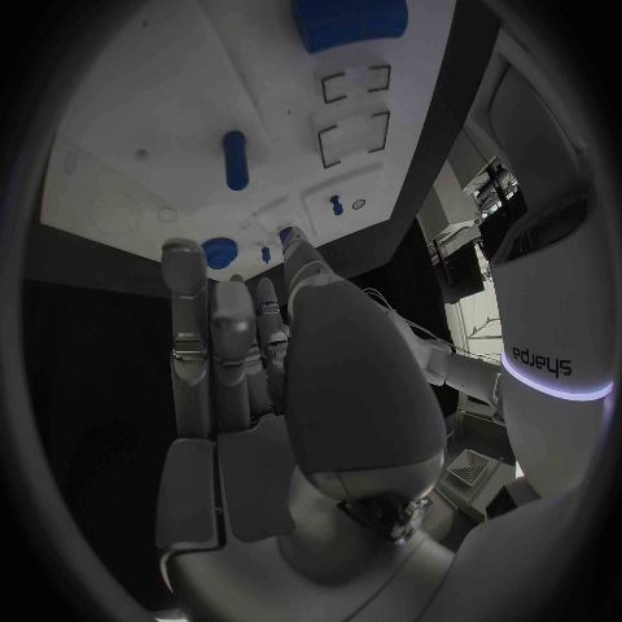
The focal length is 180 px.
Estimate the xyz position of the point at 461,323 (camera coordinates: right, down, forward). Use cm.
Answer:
(309.4, 21.4, 266.0)

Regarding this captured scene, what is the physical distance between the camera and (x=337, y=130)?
0.115 meters

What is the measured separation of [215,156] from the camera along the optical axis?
10.9cm

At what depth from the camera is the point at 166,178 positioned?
0.103 m

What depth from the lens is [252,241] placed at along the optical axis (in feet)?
0.850

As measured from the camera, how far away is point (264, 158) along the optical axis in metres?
0.137

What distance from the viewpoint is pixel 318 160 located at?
0.525ft

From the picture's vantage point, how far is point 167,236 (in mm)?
167

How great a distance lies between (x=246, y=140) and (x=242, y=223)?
0.365 ft

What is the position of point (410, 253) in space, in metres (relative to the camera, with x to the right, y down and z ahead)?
(0.888, -0.389, 1.316)

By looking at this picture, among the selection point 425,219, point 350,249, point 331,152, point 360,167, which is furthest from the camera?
point 425,219

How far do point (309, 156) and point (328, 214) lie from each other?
10.4 centimetres

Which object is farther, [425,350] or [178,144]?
[425,350]

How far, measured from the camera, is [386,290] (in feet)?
4.345

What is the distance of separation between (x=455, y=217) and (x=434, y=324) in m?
0.759

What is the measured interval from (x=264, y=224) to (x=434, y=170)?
289mm

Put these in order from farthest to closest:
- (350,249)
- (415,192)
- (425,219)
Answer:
(425,219) → (350,249) → (415,192)

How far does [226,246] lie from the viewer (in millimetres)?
227

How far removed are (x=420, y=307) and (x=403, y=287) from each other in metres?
0.204

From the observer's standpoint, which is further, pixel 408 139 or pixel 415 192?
pixel 415 192

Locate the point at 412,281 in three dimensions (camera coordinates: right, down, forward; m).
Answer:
(0.896, -0.190, 1.310)

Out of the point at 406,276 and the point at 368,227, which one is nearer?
the point at 368,227

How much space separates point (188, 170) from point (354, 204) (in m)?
0.219
